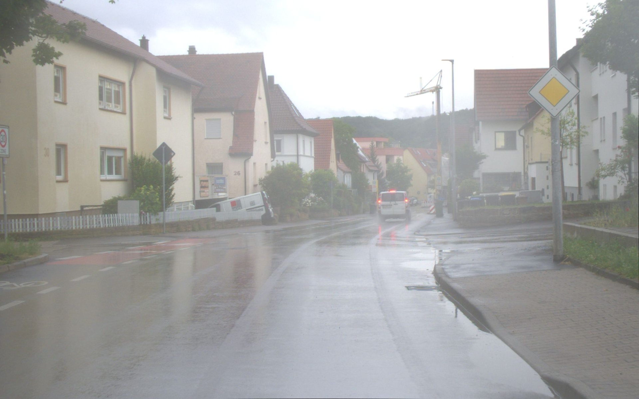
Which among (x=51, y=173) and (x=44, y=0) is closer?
(x=44, y=0)

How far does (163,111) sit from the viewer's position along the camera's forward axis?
5026 centimetres

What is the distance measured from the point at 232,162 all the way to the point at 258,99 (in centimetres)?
425

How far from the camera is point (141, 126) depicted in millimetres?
49483

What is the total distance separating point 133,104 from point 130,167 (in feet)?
8.82

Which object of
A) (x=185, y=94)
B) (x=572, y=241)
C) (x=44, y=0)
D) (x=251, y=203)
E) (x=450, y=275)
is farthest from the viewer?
(x=251, y=203)

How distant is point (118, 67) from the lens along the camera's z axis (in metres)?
46.4

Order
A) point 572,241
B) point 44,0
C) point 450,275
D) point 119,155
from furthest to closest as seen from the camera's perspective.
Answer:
point 119,155 → point 572,241 → point 450,275 → point 44,0

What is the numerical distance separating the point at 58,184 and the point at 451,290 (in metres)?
25.5

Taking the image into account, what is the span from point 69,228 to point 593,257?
2032cm

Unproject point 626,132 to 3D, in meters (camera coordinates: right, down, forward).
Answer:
(11.48, -2.33, 42.42)

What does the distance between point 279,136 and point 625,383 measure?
7044cm

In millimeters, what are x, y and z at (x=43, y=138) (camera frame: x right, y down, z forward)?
(-9250, -1894, 38448)

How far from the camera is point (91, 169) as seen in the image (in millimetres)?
42859

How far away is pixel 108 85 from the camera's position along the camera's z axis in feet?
147

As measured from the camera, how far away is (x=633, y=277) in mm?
14195

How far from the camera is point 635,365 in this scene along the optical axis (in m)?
9.14

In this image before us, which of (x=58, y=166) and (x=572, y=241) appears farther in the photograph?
(x=58, y=166)

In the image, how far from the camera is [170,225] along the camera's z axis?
129 ft

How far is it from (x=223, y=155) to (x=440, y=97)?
53048 mm

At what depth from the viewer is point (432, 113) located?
18112mm

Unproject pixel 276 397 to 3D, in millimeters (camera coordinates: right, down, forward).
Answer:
(-299, 1456, 8259)

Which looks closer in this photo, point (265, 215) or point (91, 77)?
point (91, 77)
